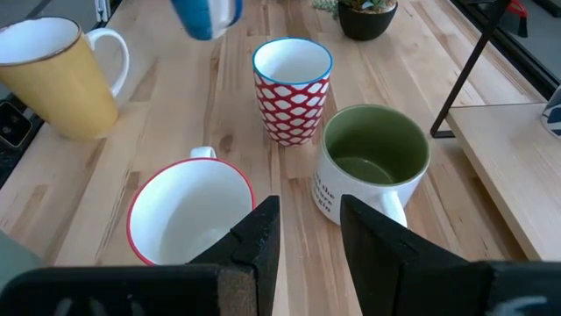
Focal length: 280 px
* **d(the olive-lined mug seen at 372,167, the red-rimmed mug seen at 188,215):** 20.7 centimetres
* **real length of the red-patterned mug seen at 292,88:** 12.3 centimetres
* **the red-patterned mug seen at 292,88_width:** 7.4 centimetres
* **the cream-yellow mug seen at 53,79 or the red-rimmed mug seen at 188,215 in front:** the red-rimmed mug
